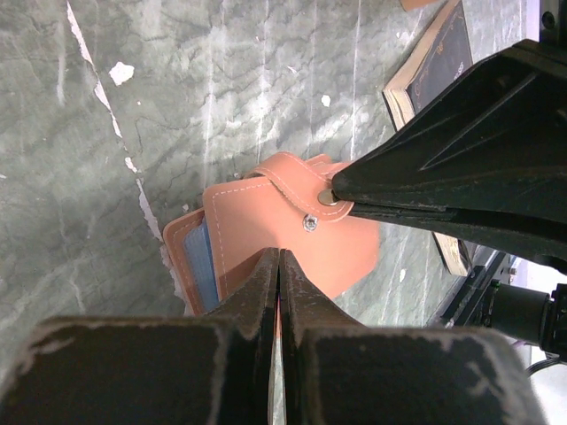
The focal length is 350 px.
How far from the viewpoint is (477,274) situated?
42.3cm

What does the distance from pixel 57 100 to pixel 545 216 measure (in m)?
0.149

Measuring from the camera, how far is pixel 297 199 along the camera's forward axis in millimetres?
146

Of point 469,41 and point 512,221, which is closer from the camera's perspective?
point 512,221

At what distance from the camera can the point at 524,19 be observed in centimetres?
47.7

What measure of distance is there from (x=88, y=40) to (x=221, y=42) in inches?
2.08

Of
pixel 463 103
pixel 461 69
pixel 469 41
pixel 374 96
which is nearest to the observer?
pixel 463 103

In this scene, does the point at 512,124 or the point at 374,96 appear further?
the point at 374,96

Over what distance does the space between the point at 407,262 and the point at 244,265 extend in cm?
18.8

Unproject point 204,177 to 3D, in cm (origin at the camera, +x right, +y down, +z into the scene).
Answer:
(-3.3, -1.6, 14.5)

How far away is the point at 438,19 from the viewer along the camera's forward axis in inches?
10.81

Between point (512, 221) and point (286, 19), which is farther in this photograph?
point (286, 19)

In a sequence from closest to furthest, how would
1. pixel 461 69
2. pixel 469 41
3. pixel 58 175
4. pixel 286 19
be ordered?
pixel 58 175, pixel 286 19, pixel 461 69, pixel 469 41

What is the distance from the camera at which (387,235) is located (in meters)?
0.259

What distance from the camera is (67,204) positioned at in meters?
0.111

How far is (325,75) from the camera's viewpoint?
0.194 meters

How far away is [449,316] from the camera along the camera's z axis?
1.205ft

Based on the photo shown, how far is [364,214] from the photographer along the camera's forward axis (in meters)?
0.143

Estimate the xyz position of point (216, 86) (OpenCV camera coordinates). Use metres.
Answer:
(-0.028, -0.054, 0.146)

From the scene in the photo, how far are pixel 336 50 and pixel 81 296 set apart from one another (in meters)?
0.177

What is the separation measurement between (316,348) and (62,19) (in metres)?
0.124

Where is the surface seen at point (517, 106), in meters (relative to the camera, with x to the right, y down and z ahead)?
(0.078, -0.036, 0.114)

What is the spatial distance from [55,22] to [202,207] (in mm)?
77
